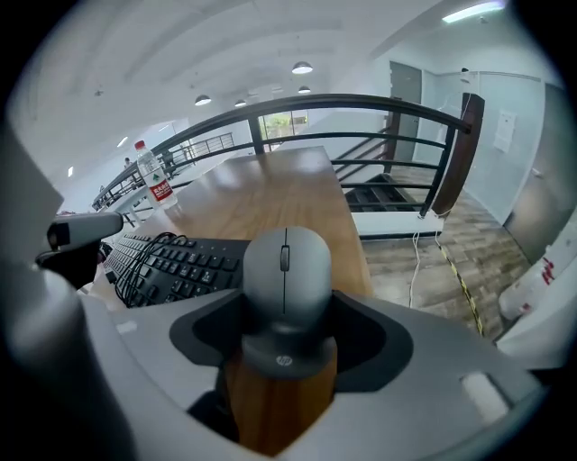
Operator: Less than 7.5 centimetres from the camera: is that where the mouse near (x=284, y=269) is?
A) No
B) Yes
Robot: A)
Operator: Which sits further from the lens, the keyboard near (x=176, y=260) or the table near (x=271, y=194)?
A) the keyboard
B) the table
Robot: B)
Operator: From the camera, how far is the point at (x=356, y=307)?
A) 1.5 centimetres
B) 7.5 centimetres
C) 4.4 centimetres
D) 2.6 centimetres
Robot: B)
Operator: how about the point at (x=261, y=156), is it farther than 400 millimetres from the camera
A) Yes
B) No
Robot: A)
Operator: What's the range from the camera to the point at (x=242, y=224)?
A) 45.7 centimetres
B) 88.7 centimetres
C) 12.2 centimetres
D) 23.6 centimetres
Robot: D)
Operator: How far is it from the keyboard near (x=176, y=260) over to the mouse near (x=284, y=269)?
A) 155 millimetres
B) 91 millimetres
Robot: A)
